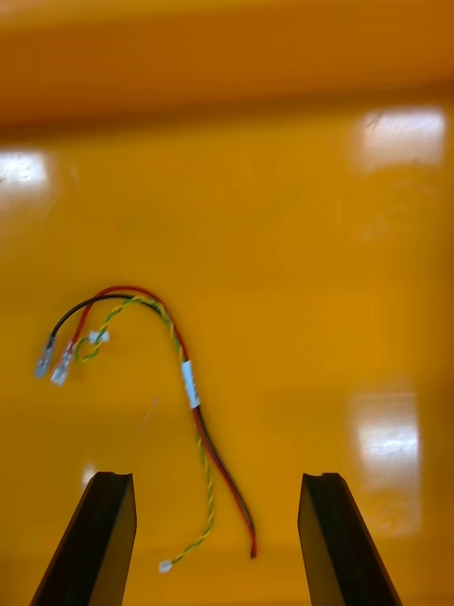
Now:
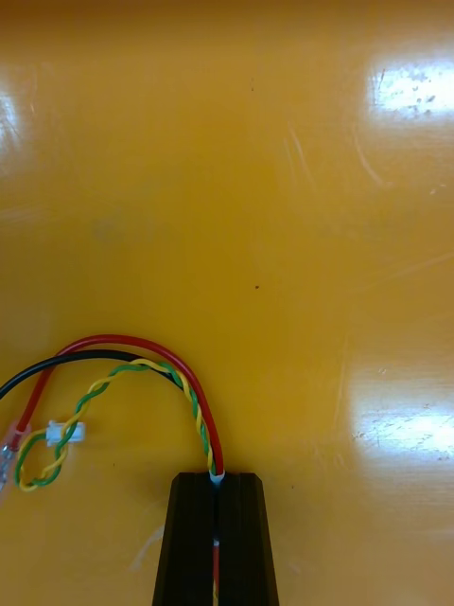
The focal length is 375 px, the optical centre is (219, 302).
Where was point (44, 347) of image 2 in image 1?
[87, 294]
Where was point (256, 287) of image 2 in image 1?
[198, 257]
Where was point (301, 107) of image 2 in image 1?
[212, 166]
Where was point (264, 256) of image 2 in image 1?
[200, 240]
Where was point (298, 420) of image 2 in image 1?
[228, 334]
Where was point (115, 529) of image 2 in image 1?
[126, 409]
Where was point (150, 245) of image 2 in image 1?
[142, 236]
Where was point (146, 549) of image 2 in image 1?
[145, 423]
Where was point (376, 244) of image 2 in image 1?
[258, 232]
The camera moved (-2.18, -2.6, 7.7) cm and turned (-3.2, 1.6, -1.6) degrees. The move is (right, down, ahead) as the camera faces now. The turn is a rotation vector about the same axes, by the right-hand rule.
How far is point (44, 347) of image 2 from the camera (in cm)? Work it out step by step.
In image 1: (87, 294)
Lens distortion: small
Corrected for the turn = (87, 294) rotated by (3.2, -1.6, 1.6) degrees = (75, 269)
Disparity in y = 269 - 347 = -78 px
Pixels from centre = 269 - 302 = -33 px
Depth = (focal length · move down - pixels from centre · move ahead) / disparity = (375 · (-2.6) - (-33) · 7.7) / (-78) = (-975 - (-254.1)) / (-78) = -720.9 / (-78) = 9.2 cm
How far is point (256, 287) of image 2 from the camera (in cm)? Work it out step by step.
In image 1: (198, 257)
Lens distortion: small
Corrected for the turn = (198, 257) rotated by (3.2, -1.6, 1.6) degrees = (189, 235)
Disparity in x = 189 - 256 = -67 px
Pixels from centre = 189 - 219 = -30 px
Depth = (focal length · move right - pixels from centre · move ahead) / disparity = (375 · (-2.18) - (-30) · 7.7) / (-67) = (-817.5 - (-231)) / (-67) = -586.5 / (-67) = 8.8 cm
